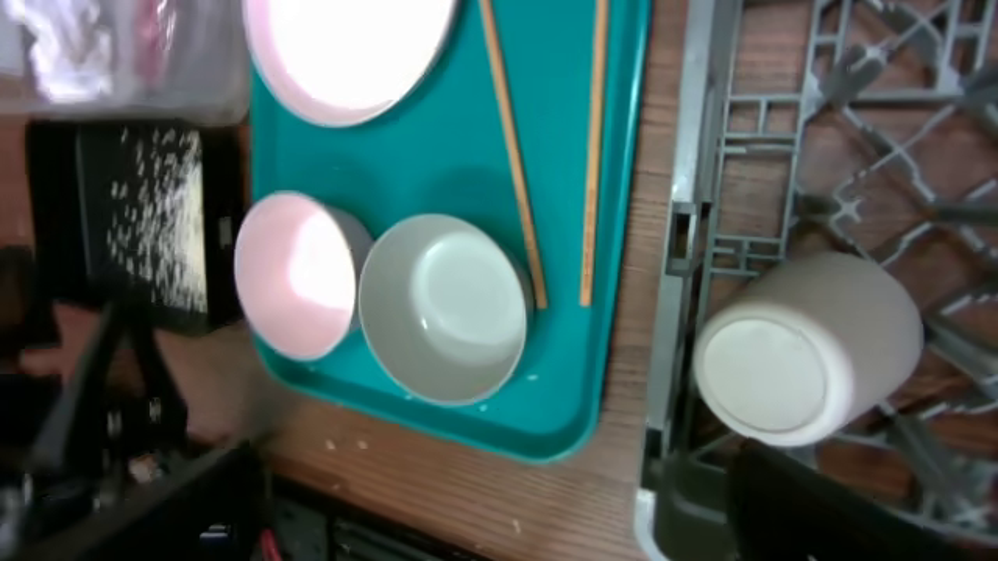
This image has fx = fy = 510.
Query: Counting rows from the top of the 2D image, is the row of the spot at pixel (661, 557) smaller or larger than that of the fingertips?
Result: Larger
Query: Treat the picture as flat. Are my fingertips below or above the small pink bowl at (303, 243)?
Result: Below
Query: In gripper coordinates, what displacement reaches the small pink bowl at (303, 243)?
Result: Left 155 mm, down 72 mm and forward 307 mm
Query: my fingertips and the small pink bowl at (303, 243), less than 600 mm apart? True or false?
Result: True
